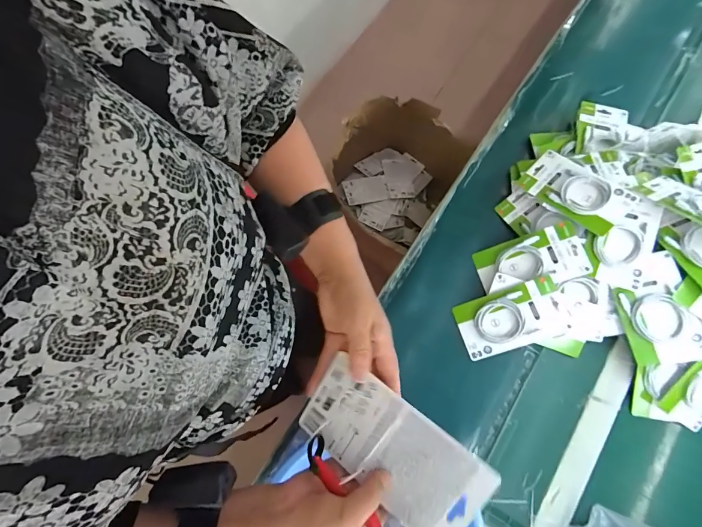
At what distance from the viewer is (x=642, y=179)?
703mm

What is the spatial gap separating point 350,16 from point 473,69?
2.621 ft

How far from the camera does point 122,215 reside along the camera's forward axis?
0.630 feet

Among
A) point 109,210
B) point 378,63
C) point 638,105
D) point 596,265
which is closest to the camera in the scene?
point 109,210

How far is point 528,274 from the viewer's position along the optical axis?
27.03 inches

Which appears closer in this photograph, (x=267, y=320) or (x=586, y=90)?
(x=267, y=320)

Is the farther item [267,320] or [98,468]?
[267,320]

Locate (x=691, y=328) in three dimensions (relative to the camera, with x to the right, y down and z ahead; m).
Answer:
(0.563, 0.107, 0.604)

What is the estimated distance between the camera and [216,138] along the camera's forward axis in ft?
0.867

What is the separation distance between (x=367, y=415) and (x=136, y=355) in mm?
223

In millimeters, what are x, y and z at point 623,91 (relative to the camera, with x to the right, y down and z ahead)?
(643, -406, 862)

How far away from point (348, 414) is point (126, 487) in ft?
0.662

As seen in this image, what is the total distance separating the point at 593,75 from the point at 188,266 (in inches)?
41.09

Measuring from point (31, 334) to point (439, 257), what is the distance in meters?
0.669

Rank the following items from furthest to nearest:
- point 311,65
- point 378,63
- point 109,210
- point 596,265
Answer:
1. point 378,63
2. point 311,65
3. point 596,265
4. point 109,210

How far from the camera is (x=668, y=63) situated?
88.9 centimetres

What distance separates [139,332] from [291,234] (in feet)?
0.573

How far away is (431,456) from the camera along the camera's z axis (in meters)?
0.335

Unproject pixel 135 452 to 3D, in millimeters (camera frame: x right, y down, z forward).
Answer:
(-128, 112, 216)

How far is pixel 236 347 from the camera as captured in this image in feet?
1.111

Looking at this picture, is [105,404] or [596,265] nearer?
[105,404]

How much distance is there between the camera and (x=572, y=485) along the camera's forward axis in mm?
610

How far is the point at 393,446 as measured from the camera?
0.349 m
